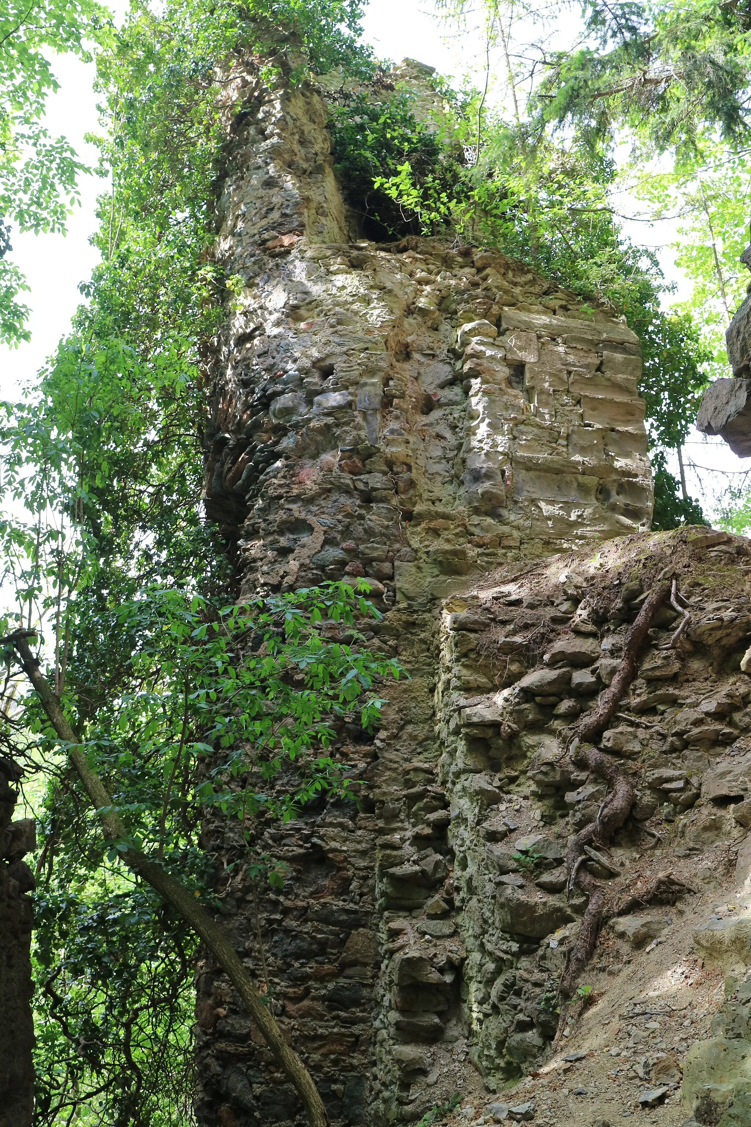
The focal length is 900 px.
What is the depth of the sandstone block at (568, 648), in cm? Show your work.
Opposite edges: (546, 651), (600, 653)
True span ~ 30.4 cm
Span in pixels = sqrt((600 - 546)**2 + (653 - 651)**2) = 54 px
Depth = focal length * true span / span in pixels = 900 * 30.4 / 54 = 506.7 cm
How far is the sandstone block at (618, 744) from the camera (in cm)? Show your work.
Opposite edges: (599, 746), (642, 746)
True span ~ 21.6 cm
Span in pixels = 642 - 599 = 43 px
Depth = focal length * true span / span in pixels = 900 * 21.6 / 43 = 452.1 cm
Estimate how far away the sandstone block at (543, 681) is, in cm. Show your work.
Opposite edges: (515, 683), (570, 682)
True span ~ 30.8 cm
Span in pixels = sqrt((570 - 515)**2 + (683 - 682)**2) = 55 px
Depth = focal length * true span / span in pixels = 900 * 30.8 / 55 = 504.0 cm
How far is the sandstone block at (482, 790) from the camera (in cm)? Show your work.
Opposite edges: (472, 775), (495, 804)
True span ~ 20.5 cm
Span in pixels = sqrt((495 - 472)**2 + (804 - 775)**2) = 37 px
Depth = focal length * true span / span in pixels = 900 * 20.5 / 37 = 498.6 cm
